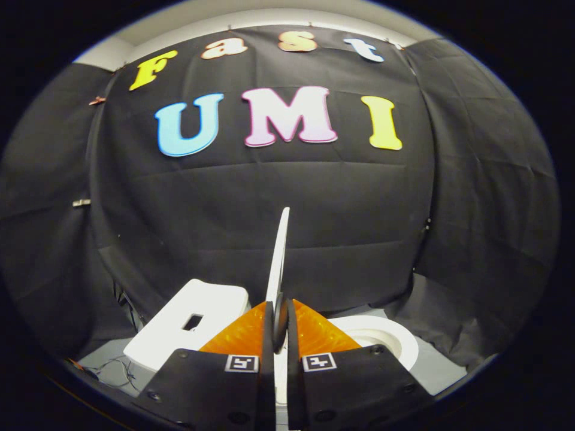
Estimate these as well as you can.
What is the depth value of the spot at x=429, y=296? Its depth is about 30.7 in.
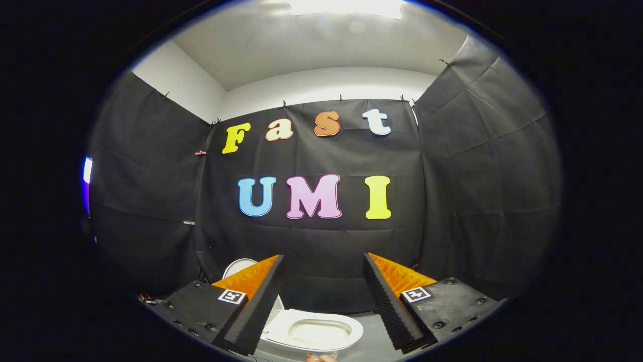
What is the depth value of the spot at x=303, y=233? Its depth is about 39.0 in.
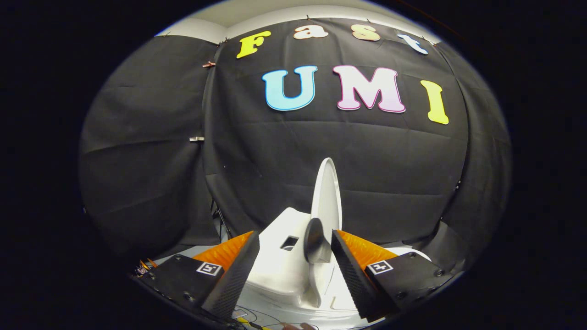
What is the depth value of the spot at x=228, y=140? Its depth is about 35.3 in.
